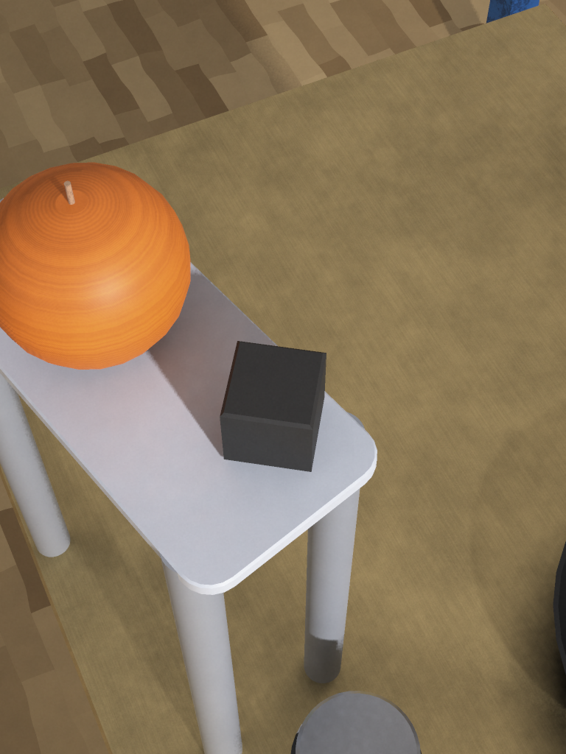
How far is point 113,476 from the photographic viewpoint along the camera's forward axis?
45.9 centimetres

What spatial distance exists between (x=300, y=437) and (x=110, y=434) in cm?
8.3

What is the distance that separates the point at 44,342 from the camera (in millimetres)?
444

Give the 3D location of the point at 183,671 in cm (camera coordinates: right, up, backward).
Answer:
(-6.0, -17.7, -70.0)

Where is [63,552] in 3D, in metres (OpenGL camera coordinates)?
(-0.140, -0.112, -0.742)

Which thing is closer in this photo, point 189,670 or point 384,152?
point 189,670

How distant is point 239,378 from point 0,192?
1.745 feet

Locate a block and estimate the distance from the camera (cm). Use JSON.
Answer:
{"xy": [273, 406], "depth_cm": 43.5}

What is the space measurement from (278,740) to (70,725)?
2.850ft

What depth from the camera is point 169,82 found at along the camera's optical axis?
82.95 inches

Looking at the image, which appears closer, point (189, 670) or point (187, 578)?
point (187, 578)

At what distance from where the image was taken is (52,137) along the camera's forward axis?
6.673ft

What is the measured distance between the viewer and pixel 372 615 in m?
0.719

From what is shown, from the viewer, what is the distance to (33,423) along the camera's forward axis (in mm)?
796

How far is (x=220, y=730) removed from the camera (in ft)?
1.992

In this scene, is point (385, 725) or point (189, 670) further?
point (385, 725)

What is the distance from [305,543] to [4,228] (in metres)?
0.367

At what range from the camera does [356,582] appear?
73.1cm
